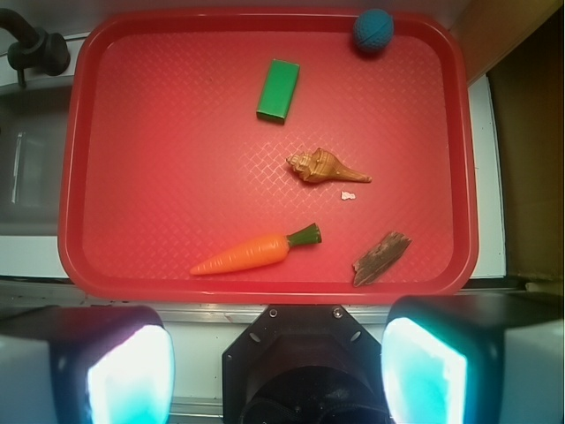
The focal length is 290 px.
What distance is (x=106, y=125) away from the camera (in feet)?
1.007

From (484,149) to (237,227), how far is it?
27.5 cm

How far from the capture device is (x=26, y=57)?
0.285 metres

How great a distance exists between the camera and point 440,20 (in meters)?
0.295

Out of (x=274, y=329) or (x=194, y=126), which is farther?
(x=194, y=126)

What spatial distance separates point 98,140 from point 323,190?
0.245 m

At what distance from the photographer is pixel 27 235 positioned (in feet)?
0.985

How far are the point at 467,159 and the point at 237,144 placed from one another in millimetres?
232

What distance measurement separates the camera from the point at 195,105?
1.005 ft

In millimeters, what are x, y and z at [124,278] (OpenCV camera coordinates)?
(-146, 63, 289)

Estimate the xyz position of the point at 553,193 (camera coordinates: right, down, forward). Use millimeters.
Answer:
(253, -21, 232)

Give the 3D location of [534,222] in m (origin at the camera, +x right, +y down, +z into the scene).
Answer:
(0.255, 0.006, 0.257)

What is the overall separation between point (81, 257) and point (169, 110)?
178mm

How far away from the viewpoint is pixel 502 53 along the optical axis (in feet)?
0.782

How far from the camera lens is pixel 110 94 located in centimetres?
31.1

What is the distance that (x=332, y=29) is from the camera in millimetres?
308

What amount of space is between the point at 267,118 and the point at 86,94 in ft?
0.653

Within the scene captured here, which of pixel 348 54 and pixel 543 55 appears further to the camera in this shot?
pixel 348 54

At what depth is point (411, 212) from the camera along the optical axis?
0.289 m

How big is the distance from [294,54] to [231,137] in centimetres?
11.4

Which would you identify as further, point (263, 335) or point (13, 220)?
point (13, 220)
